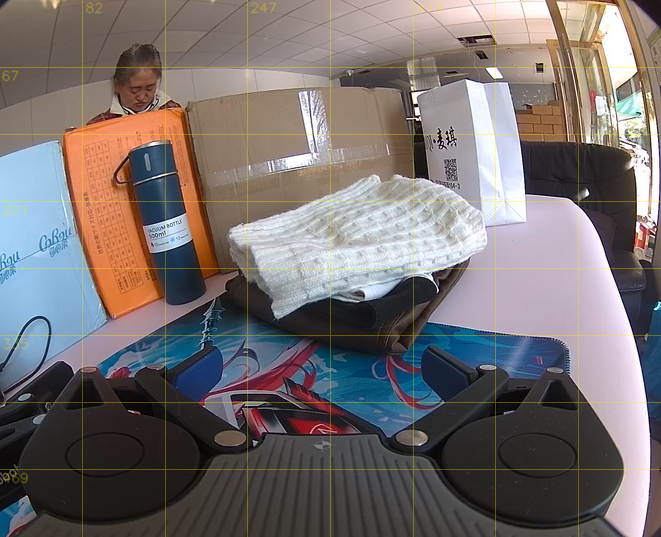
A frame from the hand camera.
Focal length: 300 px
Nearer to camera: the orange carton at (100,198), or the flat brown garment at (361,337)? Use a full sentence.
Of the two, the orange carton at (100,198) and the flat brown garment at (361,337), the one nearest the camera is the flat brown garment.

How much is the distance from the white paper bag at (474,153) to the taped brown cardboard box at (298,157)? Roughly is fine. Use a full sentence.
The 3D distance between the white paper bag at (474,153) and the taped brown cardboard box at (298,157) comes to 305 millimetres.

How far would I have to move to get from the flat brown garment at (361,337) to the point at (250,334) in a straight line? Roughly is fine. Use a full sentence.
The flat brown garment at (361,337) and the point at (250,334) sit about 122 millimetres from each other.

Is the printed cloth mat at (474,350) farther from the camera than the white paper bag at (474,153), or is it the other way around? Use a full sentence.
Ranking the printed cloth mat at (474,350) and the white paper bag at (474,153) by depth, the farther comes out as the white paper bag.

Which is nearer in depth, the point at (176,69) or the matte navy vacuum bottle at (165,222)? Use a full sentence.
The nearer to the camera, of the point at (176,69) and the matte navy vacuum bottle at (165,222), is the matte navy vacuum bottle at (165,222).

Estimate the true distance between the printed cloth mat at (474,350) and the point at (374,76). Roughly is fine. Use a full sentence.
The estimated distance from the point at (374,76) to the printed cloth mat at (474,350) is 6084 millimetres.

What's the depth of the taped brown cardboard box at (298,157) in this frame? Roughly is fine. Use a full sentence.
The estimated depth of the taped brown cardboard box at (298,157) from the camera is 482 millimetres.

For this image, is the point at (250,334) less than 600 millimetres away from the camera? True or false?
true

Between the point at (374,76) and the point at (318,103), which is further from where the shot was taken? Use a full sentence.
In terms of distance to the camera, between the point at (318,103) and the point at (374,76) the larger belongs to the point at (374,76).

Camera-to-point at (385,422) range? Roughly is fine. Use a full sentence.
The camera sees the point at (385,422) at a depth of 169 millimetres.

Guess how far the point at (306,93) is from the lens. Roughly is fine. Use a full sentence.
The point at (306,93) has a depth from the camera of 461 millimetres.

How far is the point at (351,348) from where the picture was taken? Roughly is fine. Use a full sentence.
From the viewpoint of this photo, the point at (351,348) is 243 millimetres away.

